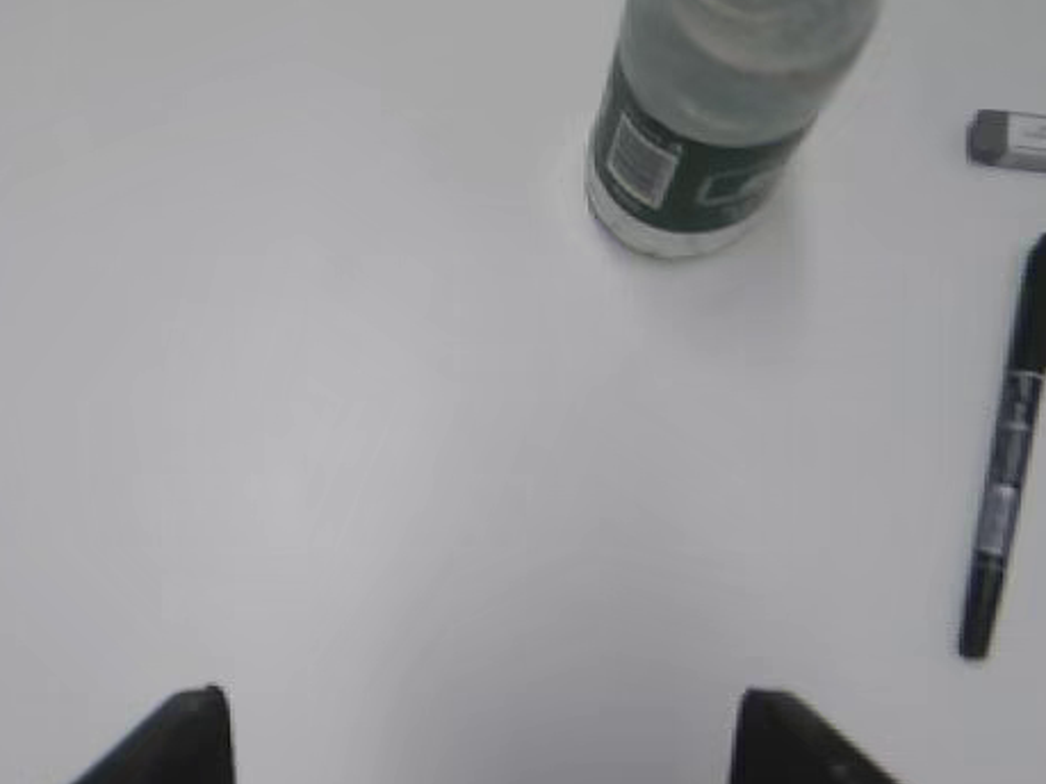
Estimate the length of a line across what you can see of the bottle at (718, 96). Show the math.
Real size ≈ 5.2 cm
Opposite edges: (610, 69), (811, 120)
Apparent size = √((811 − 610)² + (120 − 69)²) = 207 px
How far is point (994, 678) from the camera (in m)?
0.334
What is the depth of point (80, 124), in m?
0.372
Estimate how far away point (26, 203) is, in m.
0.367
